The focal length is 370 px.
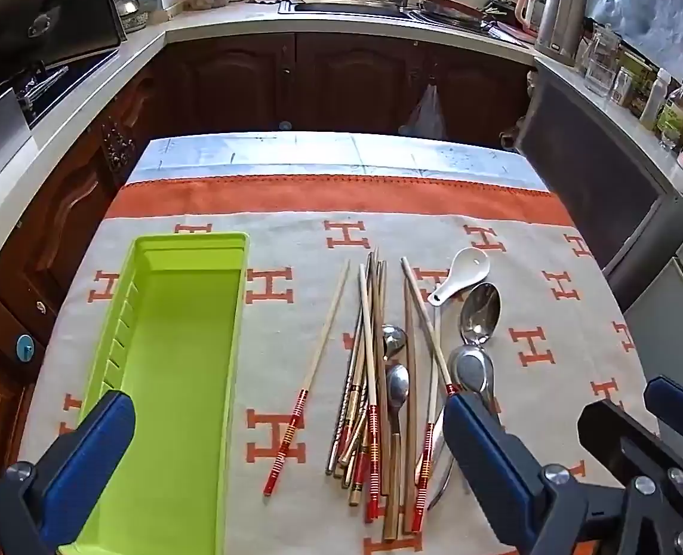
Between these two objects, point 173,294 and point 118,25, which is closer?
point 173,294

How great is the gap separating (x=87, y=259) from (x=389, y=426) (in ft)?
1.224

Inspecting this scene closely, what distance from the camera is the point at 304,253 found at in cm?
39.2

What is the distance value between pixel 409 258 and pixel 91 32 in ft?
3.060

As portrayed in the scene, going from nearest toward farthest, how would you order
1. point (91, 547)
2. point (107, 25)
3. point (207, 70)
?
point (91, 547) → point (107, 25) → point (207, 70)

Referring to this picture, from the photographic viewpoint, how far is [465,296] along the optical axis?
0.376 metres

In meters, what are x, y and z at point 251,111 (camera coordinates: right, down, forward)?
(-0.250, -0.492, 0.982)

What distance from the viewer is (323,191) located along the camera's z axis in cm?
46.1

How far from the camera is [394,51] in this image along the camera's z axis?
2.910 ft

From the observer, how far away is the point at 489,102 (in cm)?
101.9

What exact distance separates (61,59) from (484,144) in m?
1.318

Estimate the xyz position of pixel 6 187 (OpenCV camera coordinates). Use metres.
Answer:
(-0.397, -0.118, 0.295)

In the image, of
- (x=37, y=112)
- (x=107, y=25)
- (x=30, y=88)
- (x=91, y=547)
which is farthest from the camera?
(x=107, y=25)

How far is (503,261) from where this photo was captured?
41.8 cm

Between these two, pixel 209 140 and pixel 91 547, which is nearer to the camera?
pixel 91 547

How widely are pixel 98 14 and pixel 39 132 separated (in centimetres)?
49.3

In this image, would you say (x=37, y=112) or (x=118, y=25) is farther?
(x=118, y=25)

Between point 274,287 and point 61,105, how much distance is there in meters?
0.509

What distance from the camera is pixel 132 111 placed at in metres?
0.662

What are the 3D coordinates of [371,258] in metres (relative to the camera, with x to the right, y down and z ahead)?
(0.032, -0.020, 0.391)

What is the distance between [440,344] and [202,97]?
0.963 m

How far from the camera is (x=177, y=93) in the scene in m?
0.898

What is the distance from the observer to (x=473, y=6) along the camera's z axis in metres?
1.018
